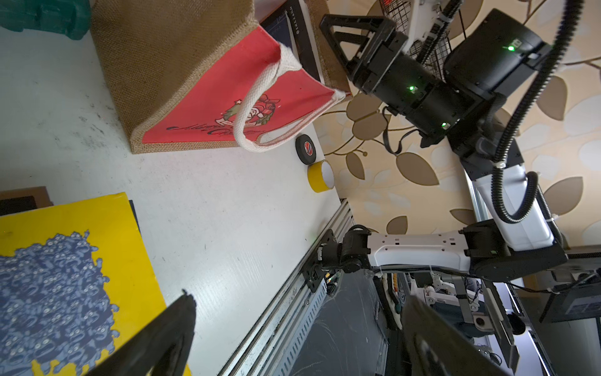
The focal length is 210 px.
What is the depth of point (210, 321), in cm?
31.7
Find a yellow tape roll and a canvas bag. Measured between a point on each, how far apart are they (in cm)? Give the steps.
Yellow tape roll: pixel (320, 174), depth: about 61.7 cm
Canvas bag: pixel (197, 69), depth: about 18.8 cm
Gap across the image: about 16.5 cm
Depth gap = 61.7 - 18.8 = 42.9 cm
Distance = sqrt(gap across the image^2 + depth gap^2) = sqrt(16.5^2 + 42.9^2) = 46.0 cm
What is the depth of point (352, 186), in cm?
82.9
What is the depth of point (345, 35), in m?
0.29
